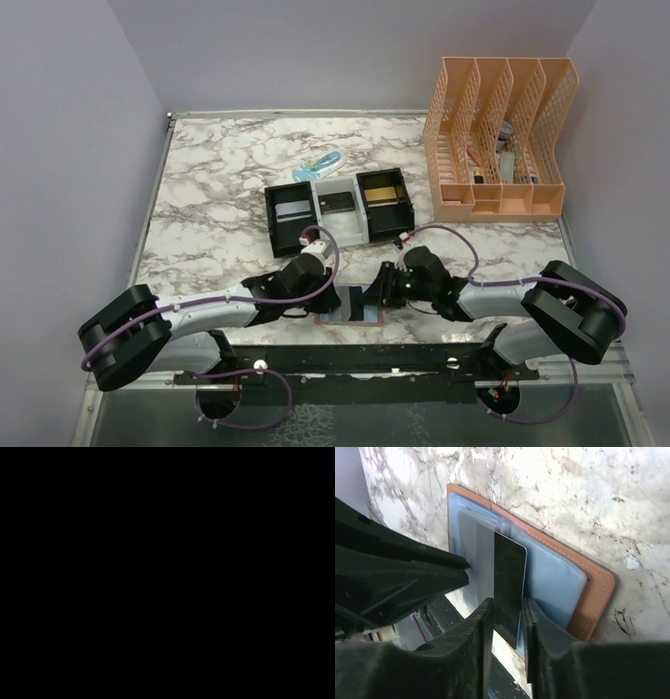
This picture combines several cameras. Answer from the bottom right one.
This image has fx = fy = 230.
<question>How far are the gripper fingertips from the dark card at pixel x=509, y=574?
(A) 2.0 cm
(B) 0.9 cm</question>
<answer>(A)</answer>
